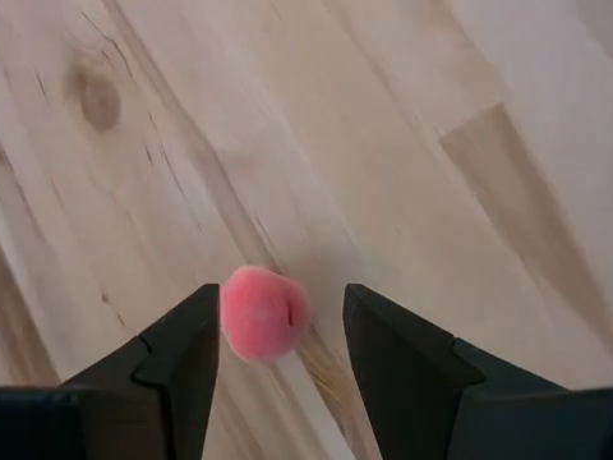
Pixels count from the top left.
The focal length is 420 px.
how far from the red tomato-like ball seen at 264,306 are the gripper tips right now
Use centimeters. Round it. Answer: 3 centimeters.
